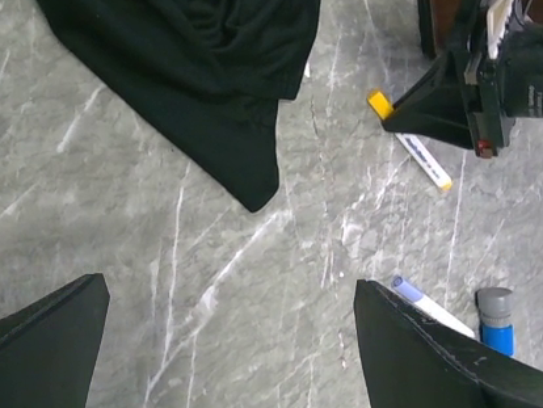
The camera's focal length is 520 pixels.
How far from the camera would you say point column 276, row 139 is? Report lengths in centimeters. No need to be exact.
The distance from the camera to point column 276, row 139 is 38 cm.
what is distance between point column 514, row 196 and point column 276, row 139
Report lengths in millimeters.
Between point column 514, row 196 and point column 276, row 139, the distance is 331 mm.
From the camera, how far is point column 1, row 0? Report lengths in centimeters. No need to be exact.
Along the camera's viewing axis, point column 1, row 0 is 27 cm out.
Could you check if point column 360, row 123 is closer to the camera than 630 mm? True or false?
True.
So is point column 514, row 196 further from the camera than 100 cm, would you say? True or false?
False.
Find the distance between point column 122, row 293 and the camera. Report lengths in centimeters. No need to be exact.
The z-distance from the camera to point column 122, row 293 is 30 cm.
